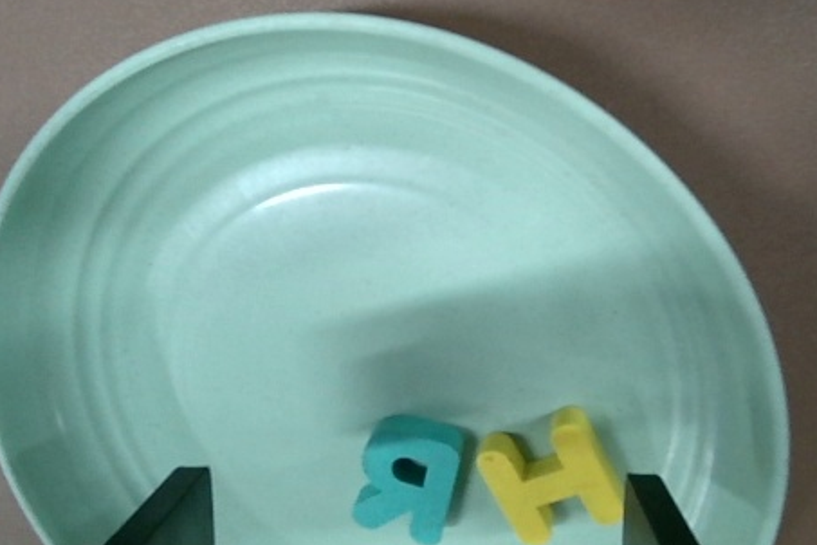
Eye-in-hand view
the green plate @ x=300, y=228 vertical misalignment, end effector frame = Up by 0.065 metres
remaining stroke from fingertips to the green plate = 0.018 metres
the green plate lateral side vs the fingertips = Left
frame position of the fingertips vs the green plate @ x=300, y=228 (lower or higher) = Lower
